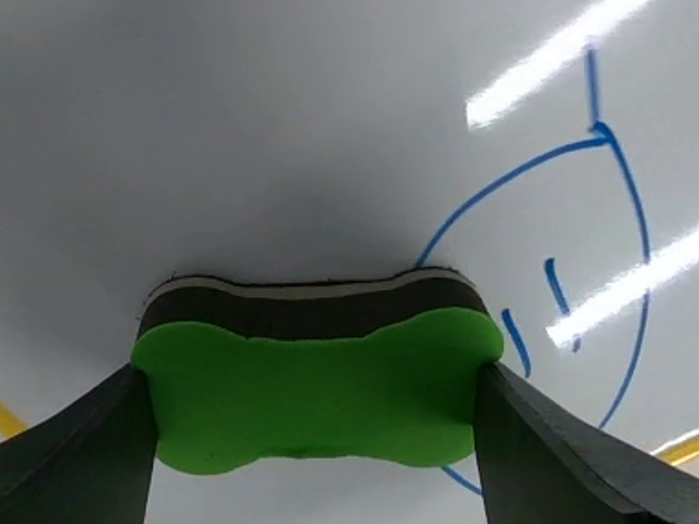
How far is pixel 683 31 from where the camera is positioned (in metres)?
0.129

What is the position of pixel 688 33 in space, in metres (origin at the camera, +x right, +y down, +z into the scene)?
(0.060, -0.040, 0.129)

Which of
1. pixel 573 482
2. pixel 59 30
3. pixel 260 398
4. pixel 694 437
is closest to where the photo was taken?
pixel 573 482

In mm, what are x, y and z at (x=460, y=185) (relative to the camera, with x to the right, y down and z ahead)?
(21, -15, 140)

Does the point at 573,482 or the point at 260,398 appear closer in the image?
the point at 573,482

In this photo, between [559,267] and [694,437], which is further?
[694,437]

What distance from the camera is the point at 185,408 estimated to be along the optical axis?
140mm

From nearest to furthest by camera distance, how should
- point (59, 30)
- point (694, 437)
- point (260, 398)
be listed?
1. point (59, 30)
2. point (260, 398)
3. point (694, 437)

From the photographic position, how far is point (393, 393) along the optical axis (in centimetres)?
14.3

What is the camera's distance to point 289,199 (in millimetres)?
138

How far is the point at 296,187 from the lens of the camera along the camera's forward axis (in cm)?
13.7

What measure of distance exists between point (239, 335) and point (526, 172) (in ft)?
0.206

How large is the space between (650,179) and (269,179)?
0.074m

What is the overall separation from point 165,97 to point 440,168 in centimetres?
5.2

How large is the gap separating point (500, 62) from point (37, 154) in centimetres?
8.5

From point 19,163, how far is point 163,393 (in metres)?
0.051

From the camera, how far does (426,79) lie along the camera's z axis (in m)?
0.129

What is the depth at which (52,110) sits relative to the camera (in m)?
0.126

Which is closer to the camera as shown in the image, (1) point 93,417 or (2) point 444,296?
(1) point 93,417

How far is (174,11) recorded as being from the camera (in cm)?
12.0

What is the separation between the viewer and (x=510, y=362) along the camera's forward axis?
0.161 m

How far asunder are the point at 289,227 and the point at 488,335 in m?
0.044

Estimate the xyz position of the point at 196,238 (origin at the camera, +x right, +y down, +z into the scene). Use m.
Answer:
(-0.030, -0.005, 0.140)
